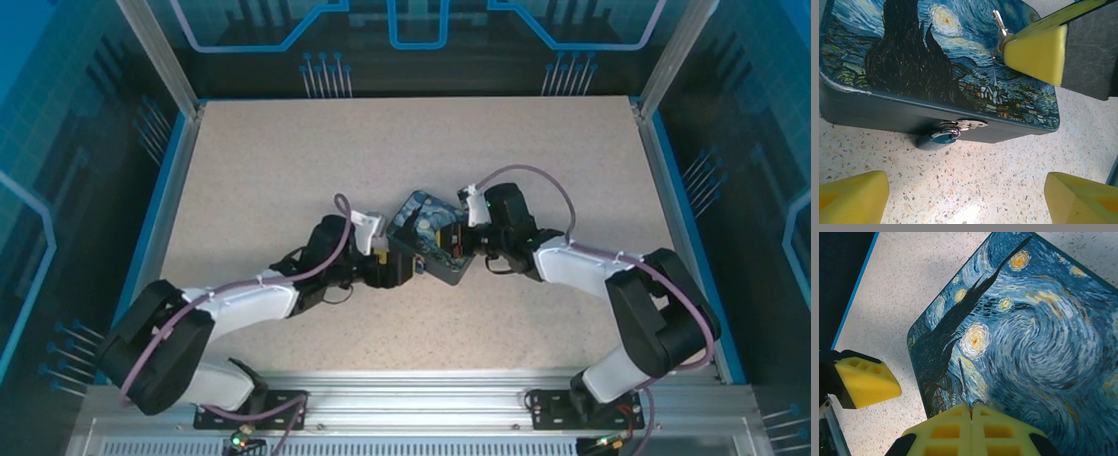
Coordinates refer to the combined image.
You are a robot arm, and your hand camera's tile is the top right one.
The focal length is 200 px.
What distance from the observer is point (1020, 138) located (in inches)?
9.83

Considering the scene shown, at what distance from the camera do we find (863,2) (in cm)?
9.7

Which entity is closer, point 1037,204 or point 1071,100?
point 1037,204

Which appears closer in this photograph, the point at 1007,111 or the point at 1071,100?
the point at 1007,111

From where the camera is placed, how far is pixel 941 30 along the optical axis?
0.401 feet

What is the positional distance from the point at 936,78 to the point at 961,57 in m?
0.03

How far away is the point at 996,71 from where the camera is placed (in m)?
0.14

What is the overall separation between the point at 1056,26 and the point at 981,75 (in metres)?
0.05

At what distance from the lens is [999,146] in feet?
0.74

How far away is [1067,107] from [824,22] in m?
0.34

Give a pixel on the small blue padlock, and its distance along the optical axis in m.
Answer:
(942,136), 0.149 m

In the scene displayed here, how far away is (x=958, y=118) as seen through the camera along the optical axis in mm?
120

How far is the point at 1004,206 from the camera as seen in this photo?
20.7 cm

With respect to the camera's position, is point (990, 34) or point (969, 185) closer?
point (990, 34)

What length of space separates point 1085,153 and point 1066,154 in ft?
0.18

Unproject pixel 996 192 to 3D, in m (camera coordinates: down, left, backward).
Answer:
(0.082, -0.028, -0.206)

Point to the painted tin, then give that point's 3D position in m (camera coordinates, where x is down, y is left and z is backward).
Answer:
(917,52), at (-0.032, 0.028, -0.108)

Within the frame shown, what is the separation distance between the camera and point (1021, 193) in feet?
0.74

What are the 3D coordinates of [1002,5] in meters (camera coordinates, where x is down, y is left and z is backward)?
(-0.091, -0.029, -0.170)
